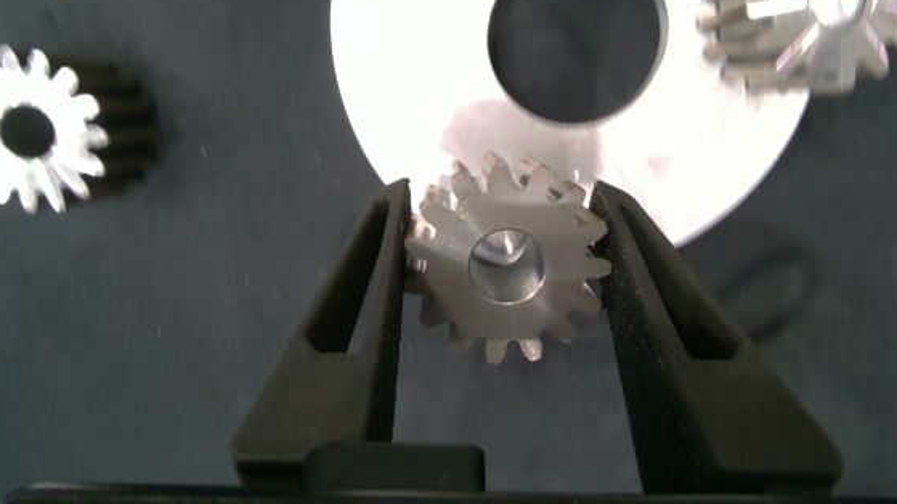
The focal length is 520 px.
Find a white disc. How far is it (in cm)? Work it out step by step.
Position in the image: (685, 150)
Endpoints: (339, 85), (726, 85)
Apparent size = 726 - 339 = 387 px
Physical size ≈ 10.7 cm
Depth = focal length * physical size / apparent size = 520 * 10.7 / 387 = 14.4 cm
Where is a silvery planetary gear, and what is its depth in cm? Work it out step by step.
Position in the image: (58, 134)
Endpoints: (33, 213), (61, 68)
Apparent size = sqrt((61 - 33)^2 + (213 - 68)^2) = 148 px
Physical size ≈ 4.0 cm
Depth = focal length * physical size / apparent size = 520 * 4.0 / 148 = 14.1 cm
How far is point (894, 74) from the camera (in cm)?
15.2
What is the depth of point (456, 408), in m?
0.176
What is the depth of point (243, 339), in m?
0.170
